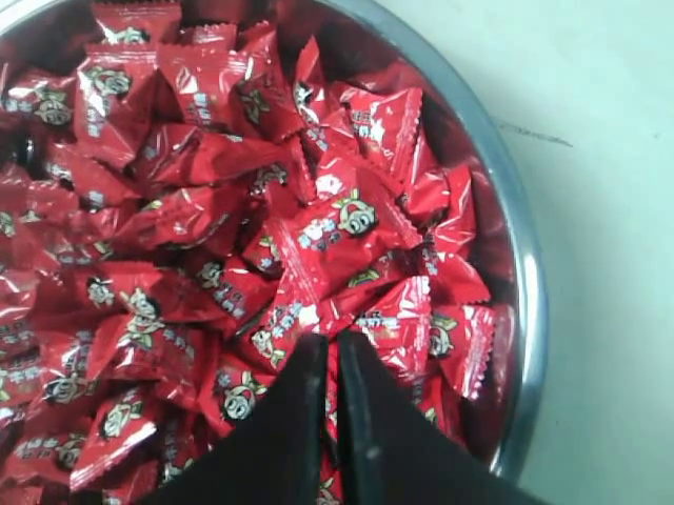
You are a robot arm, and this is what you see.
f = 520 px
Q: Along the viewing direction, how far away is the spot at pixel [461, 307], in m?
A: 0.17
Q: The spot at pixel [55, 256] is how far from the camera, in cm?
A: 16
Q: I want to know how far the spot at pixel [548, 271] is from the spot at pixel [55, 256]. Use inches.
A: 6
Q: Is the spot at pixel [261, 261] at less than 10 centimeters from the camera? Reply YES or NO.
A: NO
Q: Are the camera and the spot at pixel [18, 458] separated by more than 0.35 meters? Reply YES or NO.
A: NO
